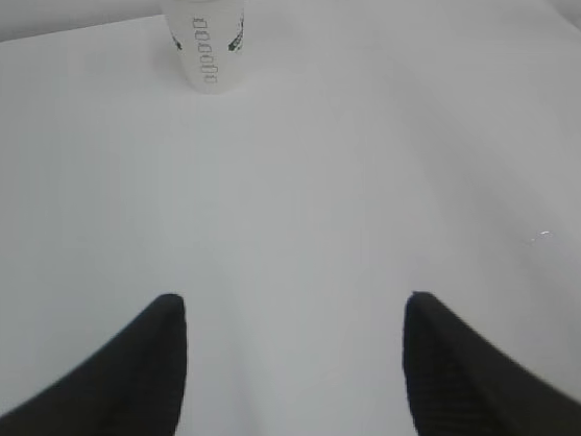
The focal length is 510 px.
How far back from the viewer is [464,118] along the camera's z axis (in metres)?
0.510

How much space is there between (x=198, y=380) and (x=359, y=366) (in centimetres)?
11.1

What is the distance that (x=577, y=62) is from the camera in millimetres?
559

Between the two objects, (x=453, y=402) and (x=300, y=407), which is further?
(x=300, y=407)

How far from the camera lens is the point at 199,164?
1.561 ft

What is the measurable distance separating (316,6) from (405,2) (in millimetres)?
110

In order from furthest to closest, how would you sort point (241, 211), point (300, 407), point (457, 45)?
1. point (457, 45)
2. point (241, 211)
3. point (300, 407)

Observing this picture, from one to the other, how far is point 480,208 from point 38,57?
1.627ft

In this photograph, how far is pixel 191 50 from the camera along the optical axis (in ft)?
1.594

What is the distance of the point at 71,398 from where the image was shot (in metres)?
0.078

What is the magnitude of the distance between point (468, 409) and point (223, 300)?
31.7cm

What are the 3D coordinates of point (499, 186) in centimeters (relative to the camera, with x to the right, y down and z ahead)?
(18.4, -2.8, 45.7)

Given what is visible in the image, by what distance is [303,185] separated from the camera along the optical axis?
1.508ft

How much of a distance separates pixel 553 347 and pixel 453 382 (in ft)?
1.051

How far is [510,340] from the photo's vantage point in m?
0.371

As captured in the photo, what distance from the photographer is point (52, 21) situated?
0.617m

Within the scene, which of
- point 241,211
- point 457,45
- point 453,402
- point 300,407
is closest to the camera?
point 453,402

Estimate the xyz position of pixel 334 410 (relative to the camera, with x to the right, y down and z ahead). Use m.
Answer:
(0.029, 0.126, 0.344)

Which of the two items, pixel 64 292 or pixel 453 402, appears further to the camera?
pixel 64 292

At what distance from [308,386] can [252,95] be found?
30.7cm

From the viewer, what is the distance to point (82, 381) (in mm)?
83

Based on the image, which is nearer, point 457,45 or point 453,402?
point 453,402

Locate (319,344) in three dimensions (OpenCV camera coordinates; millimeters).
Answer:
(21, 90, 371)
